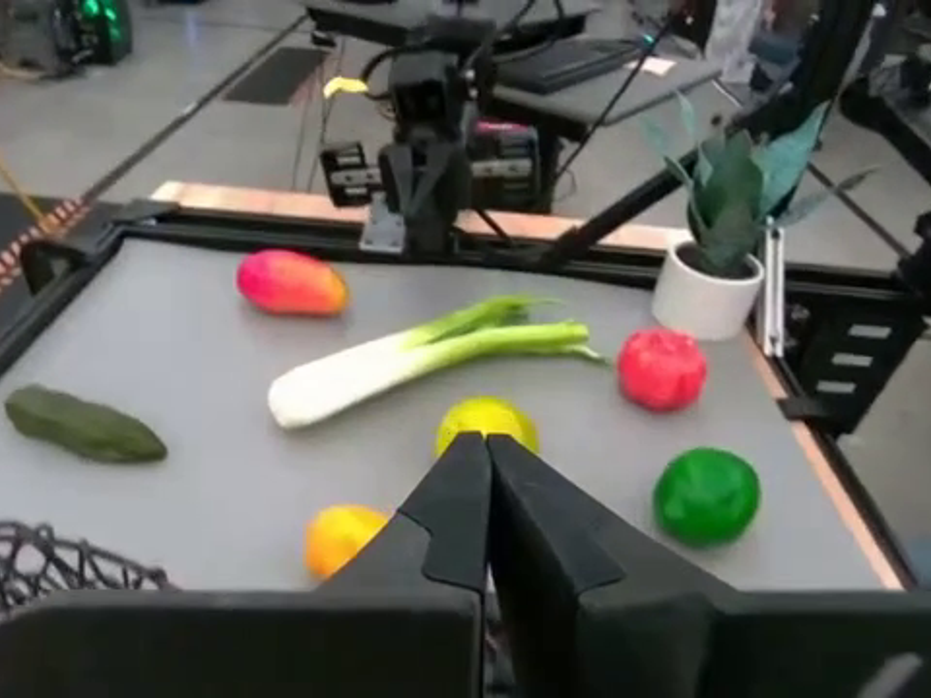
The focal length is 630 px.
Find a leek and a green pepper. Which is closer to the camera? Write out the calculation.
Leek: at (330, 384), depth ~ 51.3 cm
Green pepper: at (705, 495), depth ~ 42.2 cm
Depths: 42.2 < 51.3
Closer to the camera: green pepper
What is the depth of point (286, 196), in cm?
87.2
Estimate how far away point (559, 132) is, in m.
1.127
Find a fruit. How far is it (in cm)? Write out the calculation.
Pixel: (80, 425)
Edges: (6, 402), (166, 455)
Span in the image = sqrt((166 - 6)**2 + (455 - 402)**2) = 169 px
True span ~ 13.1 cm
Distance from the camera = focal length * true span / span in the image = 630 * 13.1 / 169 = 48.8 cm
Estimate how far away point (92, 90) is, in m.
3.772
